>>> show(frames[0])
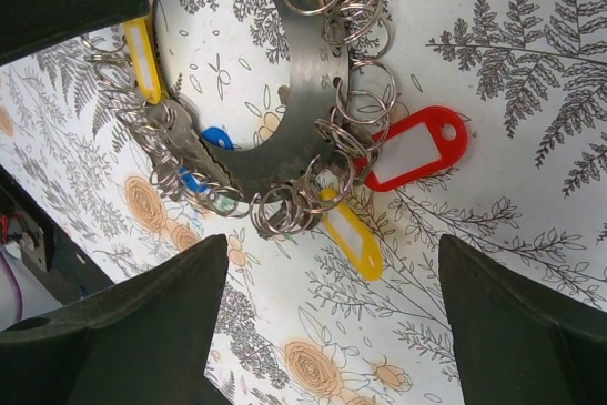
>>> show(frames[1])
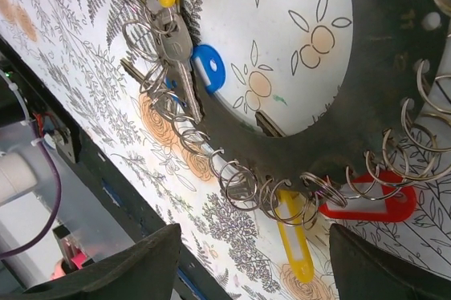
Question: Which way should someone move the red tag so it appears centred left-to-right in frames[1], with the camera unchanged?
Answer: Left

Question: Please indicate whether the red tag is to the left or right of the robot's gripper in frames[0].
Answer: Right

